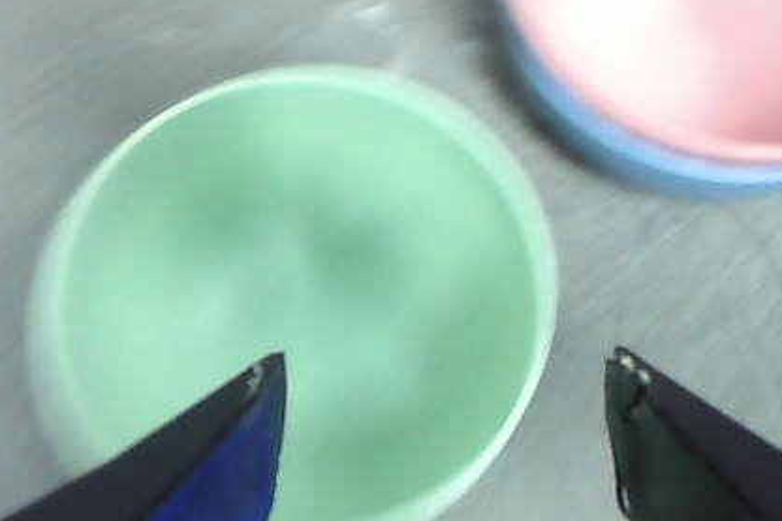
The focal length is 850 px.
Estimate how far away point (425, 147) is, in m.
0.292
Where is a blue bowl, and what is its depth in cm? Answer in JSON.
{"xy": [641, 162], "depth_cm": 29.6}
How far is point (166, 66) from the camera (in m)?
0.377
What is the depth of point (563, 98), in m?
0.298
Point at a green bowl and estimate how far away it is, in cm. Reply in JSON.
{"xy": [328, 215], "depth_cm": 32.9}
